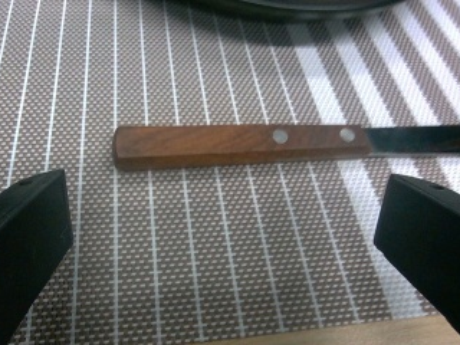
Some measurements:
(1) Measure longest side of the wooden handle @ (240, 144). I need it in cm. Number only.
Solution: 10.1
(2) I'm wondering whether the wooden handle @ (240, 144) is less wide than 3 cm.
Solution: yep
